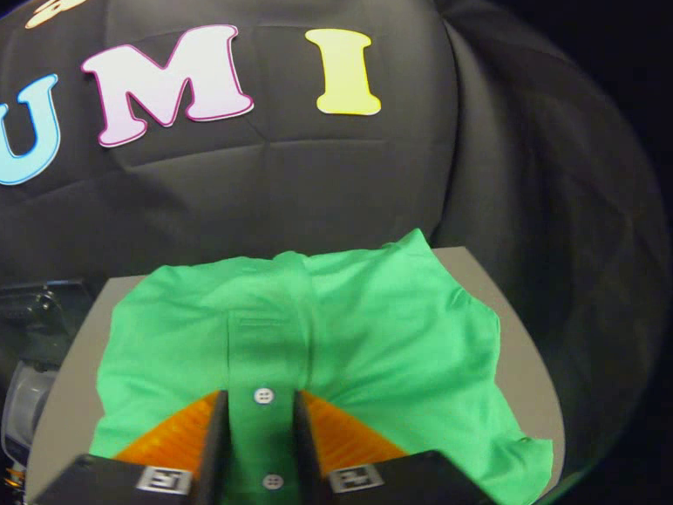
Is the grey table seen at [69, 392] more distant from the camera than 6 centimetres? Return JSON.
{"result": true}
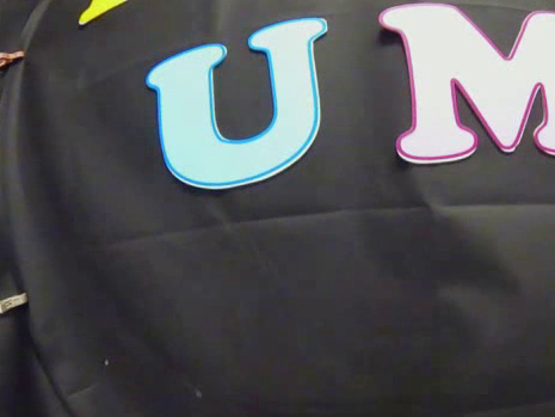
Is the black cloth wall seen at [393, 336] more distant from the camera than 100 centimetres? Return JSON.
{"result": false}
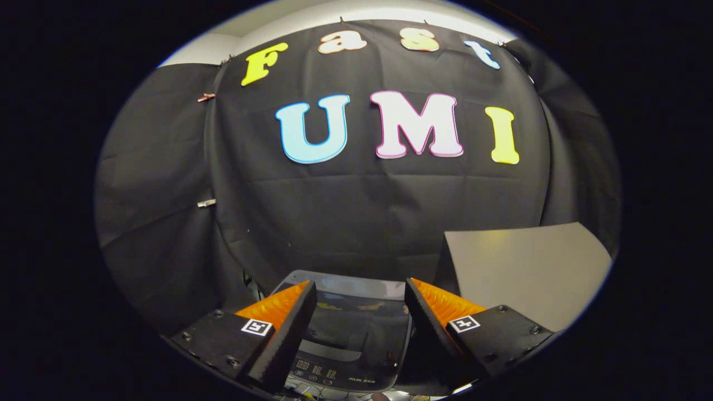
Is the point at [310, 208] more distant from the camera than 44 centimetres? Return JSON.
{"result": true}
